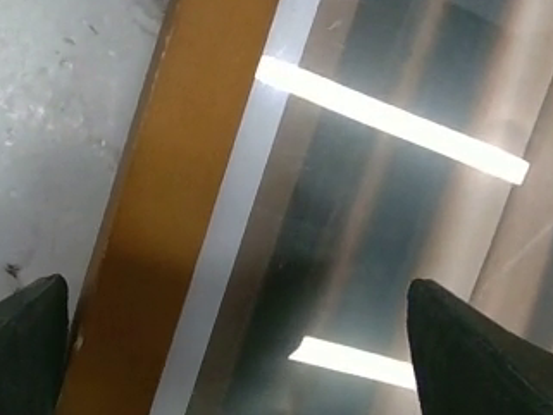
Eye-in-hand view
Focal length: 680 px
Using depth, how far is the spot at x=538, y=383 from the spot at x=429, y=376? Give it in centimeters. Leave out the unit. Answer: 4.1
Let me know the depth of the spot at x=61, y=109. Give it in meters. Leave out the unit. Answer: 0.170
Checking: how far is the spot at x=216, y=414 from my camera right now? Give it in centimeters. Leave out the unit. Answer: 16.4
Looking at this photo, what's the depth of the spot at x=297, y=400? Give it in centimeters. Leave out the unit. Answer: 17.0
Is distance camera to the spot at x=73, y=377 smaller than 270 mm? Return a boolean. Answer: True
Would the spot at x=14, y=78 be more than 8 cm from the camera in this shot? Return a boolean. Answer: True
